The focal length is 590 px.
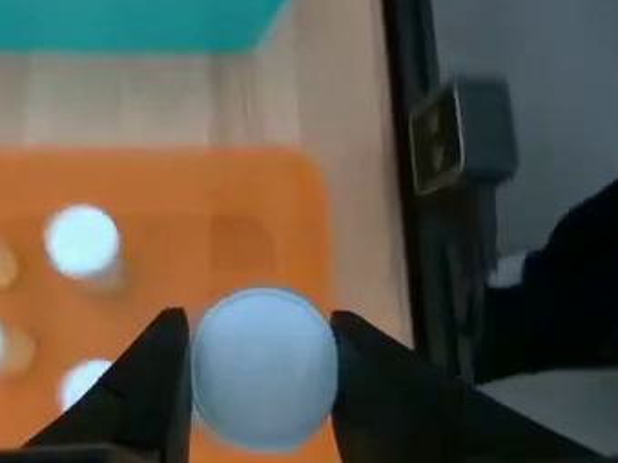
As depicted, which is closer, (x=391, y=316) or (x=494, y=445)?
(x=494, y=445)

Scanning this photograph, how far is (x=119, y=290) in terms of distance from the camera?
0.900 feet

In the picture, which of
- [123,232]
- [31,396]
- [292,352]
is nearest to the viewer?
[292,352]

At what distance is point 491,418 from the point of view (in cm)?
7.1

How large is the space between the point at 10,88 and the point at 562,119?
3.348 ft

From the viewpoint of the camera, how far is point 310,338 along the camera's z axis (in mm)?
99

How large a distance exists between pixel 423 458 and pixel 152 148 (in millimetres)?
254

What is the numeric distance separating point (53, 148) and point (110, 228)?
9.8 centimetres

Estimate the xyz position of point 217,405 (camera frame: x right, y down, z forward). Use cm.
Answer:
(-1.5, 2.8, 9.4)

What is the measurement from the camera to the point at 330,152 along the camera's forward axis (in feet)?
1.05

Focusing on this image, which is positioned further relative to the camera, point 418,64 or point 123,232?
point 418,64

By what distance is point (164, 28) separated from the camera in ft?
0.94

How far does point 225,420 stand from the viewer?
0.09 m

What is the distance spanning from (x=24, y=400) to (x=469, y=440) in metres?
0.24

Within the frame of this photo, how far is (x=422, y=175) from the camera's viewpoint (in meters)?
0.30

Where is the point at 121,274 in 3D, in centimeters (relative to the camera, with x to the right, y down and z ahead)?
(-8.5, 2.0, 25.8)

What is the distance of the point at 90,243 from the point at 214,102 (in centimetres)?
12.8

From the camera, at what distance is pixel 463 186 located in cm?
27.5

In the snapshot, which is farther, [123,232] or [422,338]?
[422,338]

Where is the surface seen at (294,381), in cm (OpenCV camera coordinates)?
(-0.3, 2.5, 9.7)

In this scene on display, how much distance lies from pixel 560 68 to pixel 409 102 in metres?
0.93

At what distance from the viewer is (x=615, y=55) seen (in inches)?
46.41

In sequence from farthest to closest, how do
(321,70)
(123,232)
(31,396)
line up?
(321,70) > (123,232) > (31,396)
